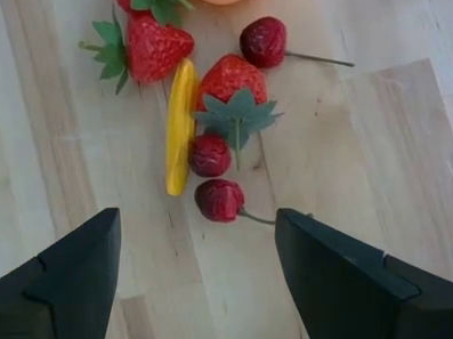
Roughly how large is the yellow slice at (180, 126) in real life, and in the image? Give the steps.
Actual size ≈ 6.6 cm
Edges: (176, 195), (185, 60)
Size in the image = sqrt((185 - 176)^2 + (195 - 60)^2) = 135 px
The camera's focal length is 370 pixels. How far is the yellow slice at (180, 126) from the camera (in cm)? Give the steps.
Depth = focal length * actual size / size in the image = 370 * 6.6 / 135 = 18.1 cm
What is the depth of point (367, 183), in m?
0.18
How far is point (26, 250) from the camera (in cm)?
19.7
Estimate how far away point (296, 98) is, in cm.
18.5
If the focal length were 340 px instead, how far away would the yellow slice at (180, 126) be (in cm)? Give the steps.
Depth = focal length * actual size / size in the image = 340 * 6.6 / 135 = 16.6 cm
